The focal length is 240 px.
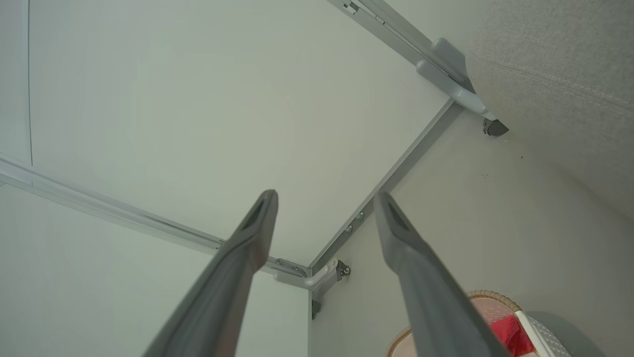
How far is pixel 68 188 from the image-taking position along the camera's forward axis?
850mm

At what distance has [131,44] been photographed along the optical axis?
0.651m

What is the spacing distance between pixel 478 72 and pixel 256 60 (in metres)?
0.557

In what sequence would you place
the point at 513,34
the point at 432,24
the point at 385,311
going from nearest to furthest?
1. the point at 513,34
2. the point at 432,24
3. the point at 385,311

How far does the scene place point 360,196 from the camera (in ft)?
3.095

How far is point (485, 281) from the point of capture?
0.516 metres

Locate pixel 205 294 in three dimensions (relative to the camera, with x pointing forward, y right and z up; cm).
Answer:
(6.4, -2.9, -3.1)

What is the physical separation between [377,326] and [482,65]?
0.728 metres

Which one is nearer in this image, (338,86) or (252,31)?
(252,31)

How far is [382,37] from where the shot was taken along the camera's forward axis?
66.4 cm

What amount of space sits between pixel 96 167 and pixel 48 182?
0.603 feet

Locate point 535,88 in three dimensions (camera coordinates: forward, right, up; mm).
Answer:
(254, 237, 98)

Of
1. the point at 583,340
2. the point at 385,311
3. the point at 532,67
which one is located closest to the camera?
the point at 532,67

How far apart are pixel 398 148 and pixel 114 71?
35.91 inches

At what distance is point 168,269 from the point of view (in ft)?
2.662

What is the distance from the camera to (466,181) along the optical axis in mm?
661

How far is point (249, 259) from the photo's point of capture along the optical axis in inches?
3.21

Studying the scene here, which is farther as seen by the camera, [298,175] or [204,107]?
[298,175]

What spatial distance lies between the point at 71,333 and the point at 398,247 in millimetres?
892

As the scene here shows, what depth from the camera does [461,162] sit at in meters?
0.706

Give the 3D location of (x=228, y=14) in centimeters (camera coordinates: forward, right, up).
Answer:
(62.6, -23.2, 43.0)

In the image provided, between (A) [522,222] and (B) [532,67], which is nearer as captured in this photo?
(B) [532,67]

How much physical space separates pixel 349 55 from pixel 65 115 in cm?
91.7
